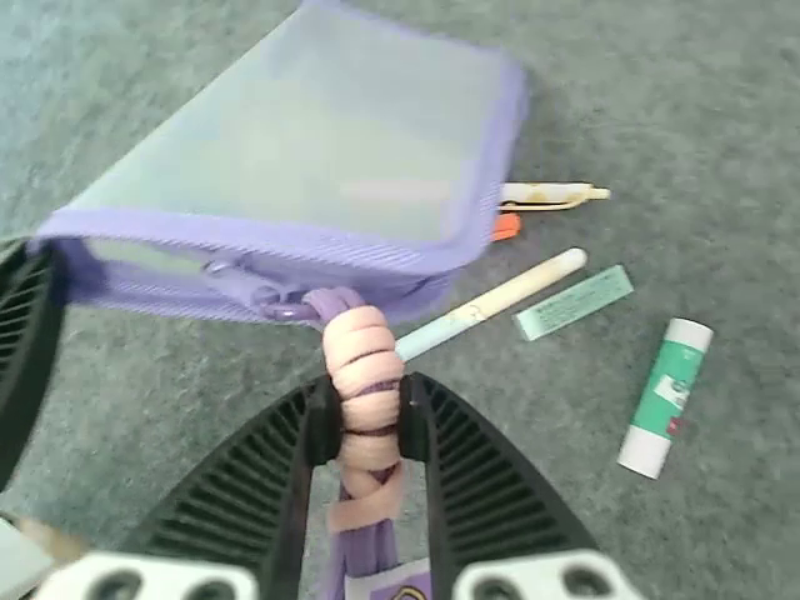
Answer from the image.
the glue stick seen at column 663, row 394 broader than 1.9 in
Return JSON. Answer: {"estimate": false}
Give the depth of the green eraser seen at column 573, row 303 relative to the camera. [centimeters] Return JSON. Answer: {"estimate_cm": 30.6}
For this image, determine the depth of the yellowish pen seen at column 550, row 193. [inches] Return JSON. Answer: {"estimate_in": 12.1}
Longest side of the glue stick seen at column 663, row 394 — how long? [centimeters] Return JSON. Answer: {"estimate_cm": 8.3}
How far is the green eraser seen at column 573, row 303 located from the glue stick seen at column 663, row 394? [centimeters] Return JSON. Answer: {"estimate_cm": 6.3}
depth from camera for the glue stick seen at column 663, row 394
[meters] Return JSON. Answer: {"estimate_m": 0.290}
